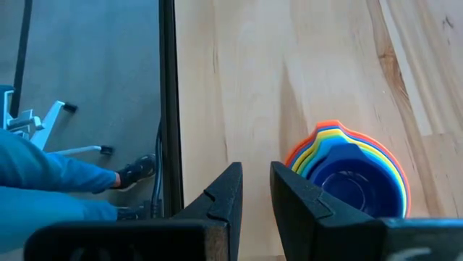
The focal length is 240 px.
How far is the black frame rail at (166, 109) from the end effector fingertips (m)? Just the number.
0.191
